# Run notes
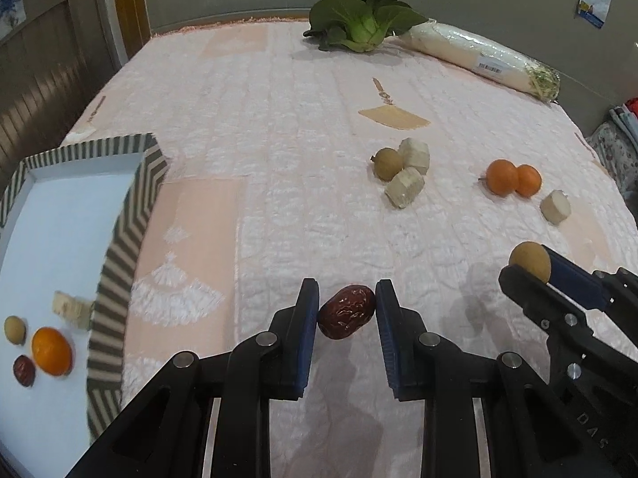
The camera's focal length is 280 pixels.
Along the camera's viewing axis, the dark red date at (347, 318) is 4.4 in out.
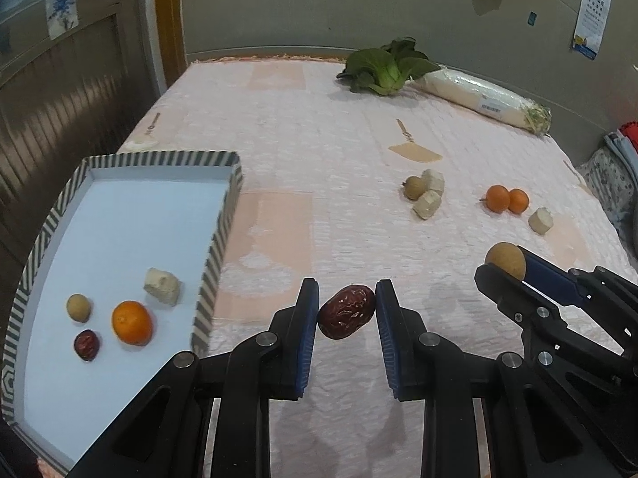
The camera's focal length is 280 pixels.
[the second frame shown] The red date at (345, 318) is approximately 0.7 in in width.
